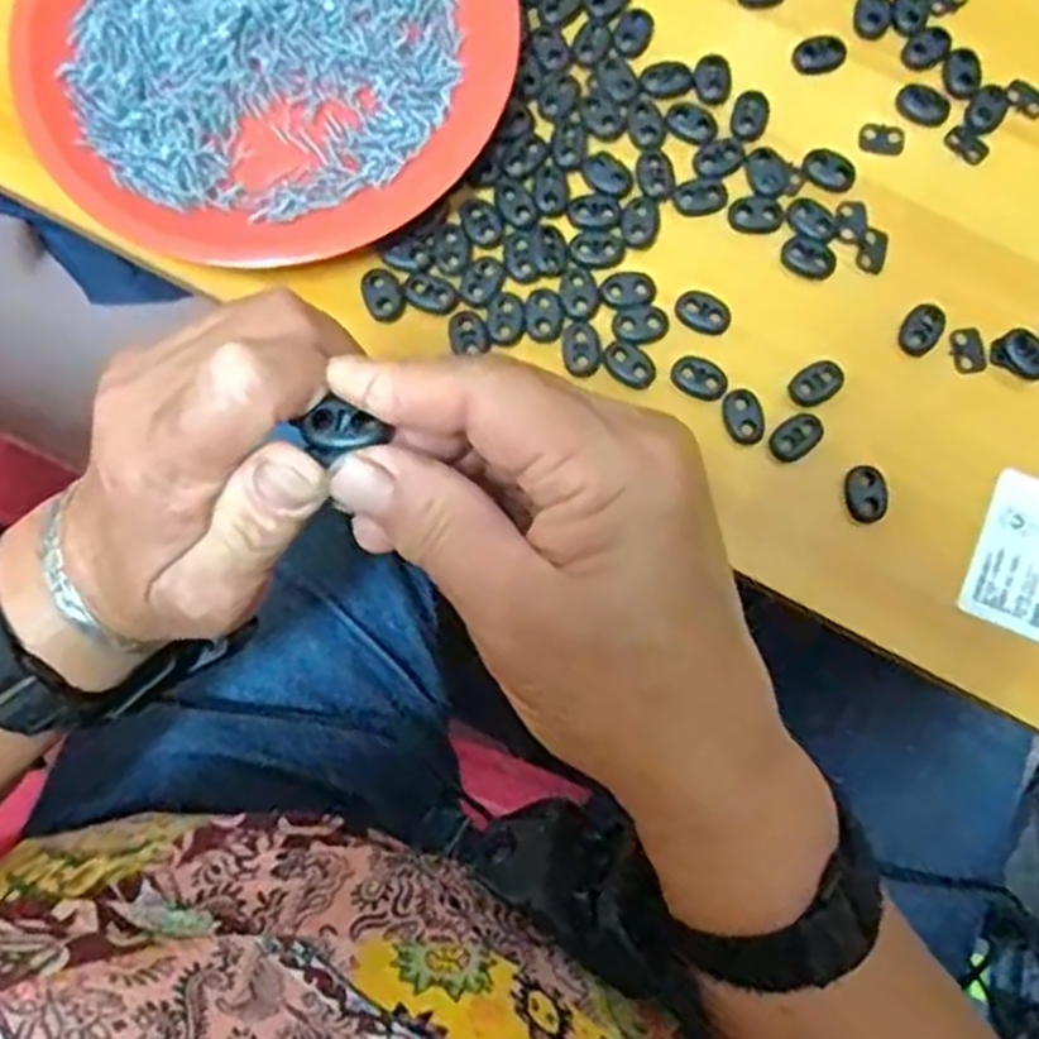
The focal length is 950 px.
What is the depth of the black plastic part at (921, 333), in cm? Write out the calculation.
Edge pixels: (936, 306), (905, 353)
Actual size ≈ 2.2 cm
Size in the image = sqrt((936 - 905)^2 + (353 - 306)^2) = 56 px
Depth = focal length * actual size / size in the image = 950 * 2.2 / 56 = 37.3 cm
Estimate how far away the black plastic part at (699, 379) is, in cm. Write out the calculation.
Edge pixels: (670, 379), (727, 379)
Actual size ≈ 2.2 cm
Size in the image = 727 - 670 = 57 px
Depth = focal length * actual size / size in the image = 950 * 2.2 / 57 = 36.7 cm
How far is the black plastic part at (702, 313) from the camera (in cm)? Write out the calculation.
Edge pixels: (675, 314), (730, 314)
Actual size ≈ 2.2 cm
Size in the image = 730 - 675 = 55 px
Depth = focal length * actual size / size in the image = 950 * 2.2 / 55 = 38.0 cm
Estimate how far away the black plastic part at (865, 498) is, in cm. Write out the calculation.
Edge pixels: (865, 465), (865, 524)
Actual size ≈ 2.3 cm
Size in the image = 524 - 465 = 59 px
Depth = focal length * actual size / size in the image = 950 * 2.3 / 59 = 37.0 cm
